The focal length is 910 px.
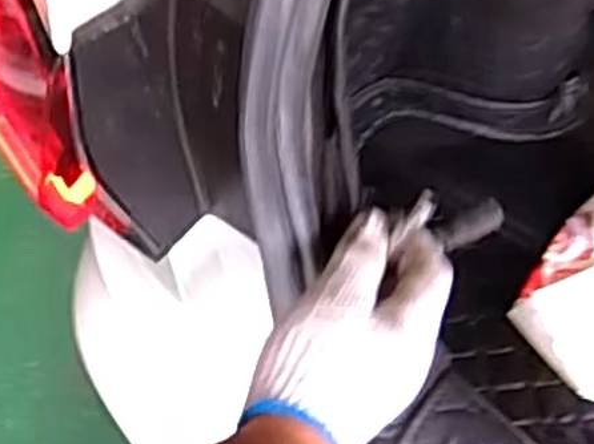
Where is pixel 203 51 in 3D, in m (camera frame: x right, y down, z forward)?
(-0.044, -0.081, 0.441)

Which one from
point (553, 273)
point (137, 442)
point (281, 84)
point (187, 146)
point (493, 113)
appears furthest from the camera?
point (493, 113)

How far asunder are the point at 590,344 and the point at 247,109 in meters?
0.44

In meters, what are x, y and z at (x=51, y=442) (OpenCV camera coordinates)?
(-0.346, 0.312, 1.291)

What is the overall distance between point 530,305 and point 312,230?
33.8 cm

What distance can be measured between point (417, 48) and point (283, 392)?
0.47m

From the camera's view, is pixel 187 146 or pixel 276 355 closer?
pixel 276 355

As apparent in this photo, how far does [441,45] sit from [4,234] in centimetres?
88.4

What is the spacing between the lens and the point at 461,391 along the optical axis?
637mm

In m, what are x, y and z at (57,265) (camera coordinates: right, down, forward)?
(-0.367, 0.068, 1.426)

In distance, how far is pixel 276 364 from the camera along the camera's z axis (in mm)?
439

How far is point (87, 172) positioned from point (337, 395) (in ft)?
0.54

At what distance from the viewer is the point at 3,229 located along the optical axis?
1454mm

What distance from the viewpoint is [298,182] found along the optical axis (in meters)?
0.46

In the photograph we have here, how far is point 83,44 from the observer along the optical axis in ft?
1.33

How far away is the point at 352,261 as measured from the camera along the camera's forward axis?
0.48 m

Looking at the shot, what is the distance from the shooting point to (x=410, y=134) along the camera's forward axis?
0.91 meters

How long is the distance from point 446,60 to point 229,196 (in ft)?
1.18

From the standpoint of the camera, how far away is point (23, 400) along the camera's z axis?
4.353ft

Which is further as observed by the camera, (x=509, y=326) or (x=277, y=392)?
(x=509, y=326)

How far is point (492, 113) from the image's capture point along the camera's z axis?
0.87m

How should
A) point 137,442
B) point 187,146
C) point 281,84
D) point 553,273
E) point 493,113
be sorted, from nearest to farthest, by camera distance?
point 281,84
point 187,146
point 137,442
point 553,273
point 493,113

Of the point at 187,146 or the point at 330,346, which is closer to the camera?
the point at 330,346
